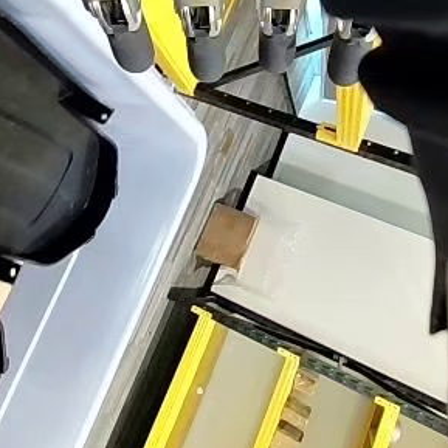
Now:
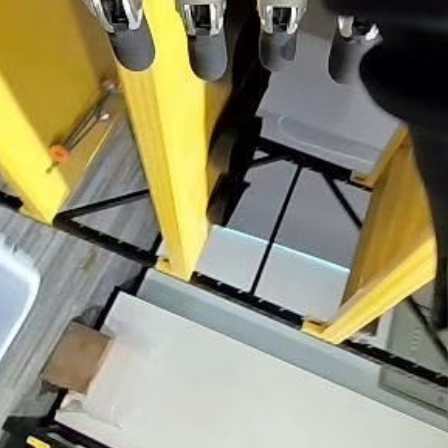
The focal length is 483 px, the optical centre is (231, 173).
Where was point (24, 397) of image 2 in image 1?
[182, 270]
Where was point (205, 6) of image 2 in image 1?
on the gripper
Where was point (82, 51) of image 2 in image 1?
out of view
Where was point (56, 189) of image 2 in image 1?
hidden
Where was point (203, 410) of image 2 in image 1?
[356, 285]
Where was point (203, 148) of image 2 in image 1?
out of view
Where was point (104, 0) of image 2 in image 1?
on the gripper
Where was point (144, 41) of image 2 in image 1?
on the gripper
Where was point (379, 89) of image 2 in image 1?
on the gripper
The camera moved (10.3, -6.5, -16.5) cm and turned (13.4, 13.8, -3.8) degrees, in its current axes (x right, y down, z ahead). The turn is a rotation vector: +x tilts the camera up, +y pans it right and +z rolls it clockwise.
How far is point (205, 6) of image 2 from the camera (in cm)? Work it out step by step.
In image 1: it moves with the camera, so can't triangulate
Depth ≈ 15.7 cm
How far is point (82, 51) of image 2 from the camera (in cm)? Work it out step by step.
In image 1: out of view, so can't triangulate
Depth ≈ 96.6 cm
